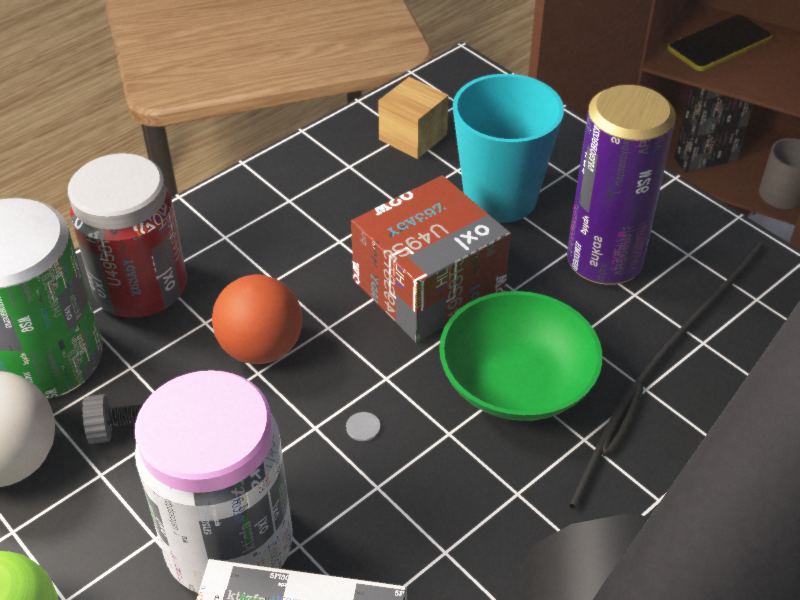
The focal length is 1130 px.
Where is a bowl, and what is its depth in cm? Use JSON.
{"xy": [520, 355], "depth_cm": 72.8}
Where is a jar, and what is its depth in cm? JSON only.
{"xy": [213, 474], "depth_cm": 53.3}
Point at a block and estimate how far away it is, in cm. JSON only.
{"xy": [413, 117], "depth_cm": 84.1}
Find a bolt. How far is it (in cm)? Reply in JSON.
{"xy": [105, 417], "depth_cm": 67.4}
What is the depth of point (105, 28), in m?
2.48
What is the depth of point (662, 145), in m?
0.69
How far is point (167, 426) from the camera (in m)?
0.55
